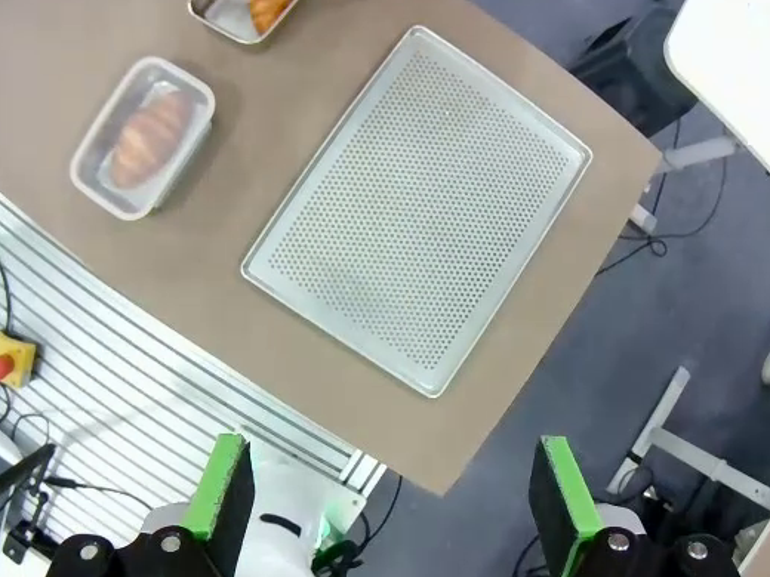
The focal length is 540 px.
Before the grasp: does the perforated metal tray fit within a 30 in grip aperture? Answer yes or no. yes
